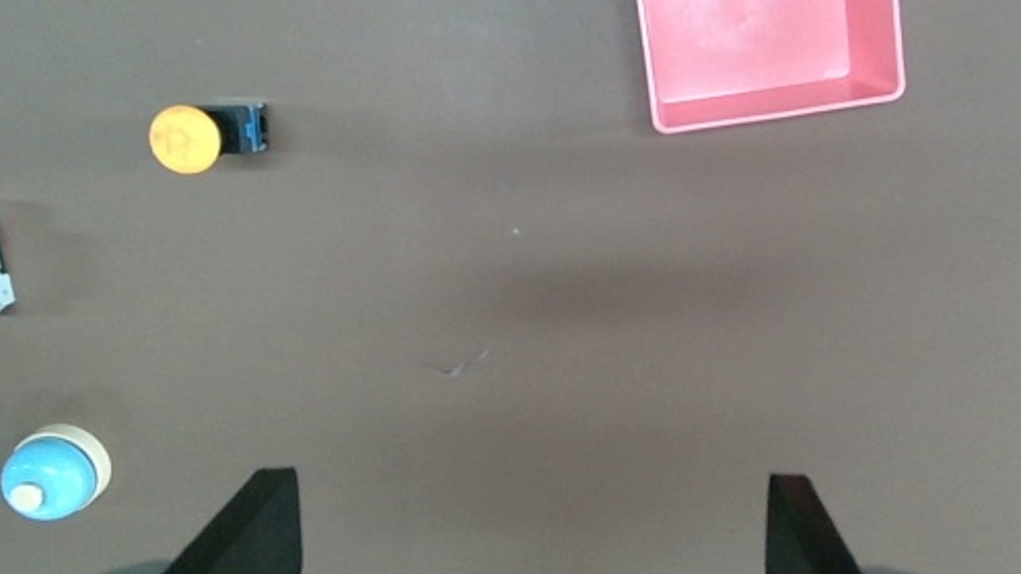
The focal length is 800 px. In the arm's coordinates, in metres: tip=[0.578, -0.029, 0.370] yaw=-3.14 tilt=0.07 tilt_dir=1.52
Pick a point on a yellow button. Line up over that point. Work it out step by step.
Yellow button: at (184, 134)
Spot straight below the gripper: (574, 189)
Offset right in the image ≈ -0.216 m
Offset up in the image ≈ 0.046 m
Image right, in the arm's axes = (cos(yaw), sin(yaw)) = (cos(-3.14), sin(-3.14)) = (-1.000, -0.002)
Image up, in the arm's axes = (-sin(yaw), cos(yaw)) = (0.002, -1.000)
Move = offset right * image right + offset up * image up = -0.216 * (-1.000, -0.002) + 0.046 * (0.002, -1.000) = (0.216, -0.046) m
Target = tip + move = (0.578, -0.029) + (0.216, -0.046) = (0.794, -0.075) m
Length of the move = sqrt(0.216^2 + (-0.046)^2) = 0.221 m
Lined up to begin with (within 0.02 m)? 0.221 >= 0.02, so no
